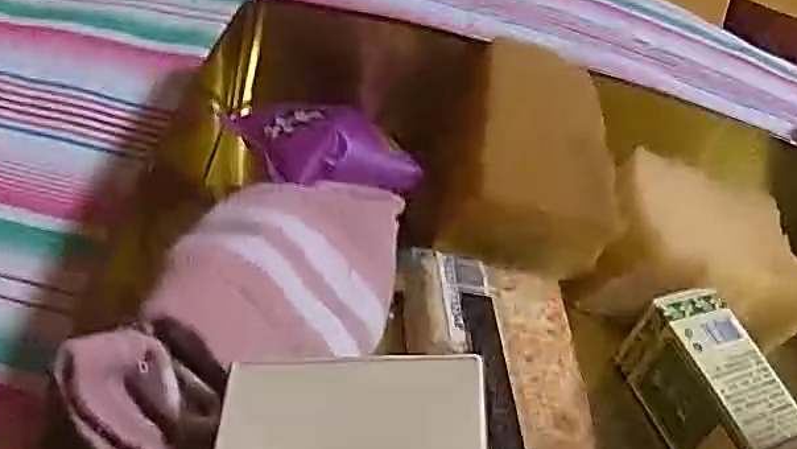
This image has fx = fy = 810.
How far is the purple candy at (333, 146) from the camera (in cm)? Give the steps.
Physical span ≈ 5.9 cm
Edge pixels: (237, 135), (416, 157)
Span in pixels = √((416 − 237)² + (157 − 135)²) = 180 px
Depth = focal length × physical span ÷ span in pixels = 810 × 5.9 ÷ 180 = 26.6 cm
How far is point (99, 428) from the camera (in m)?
0.149
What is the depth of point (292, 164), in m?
0.245
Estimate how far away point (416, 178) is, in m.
0.265
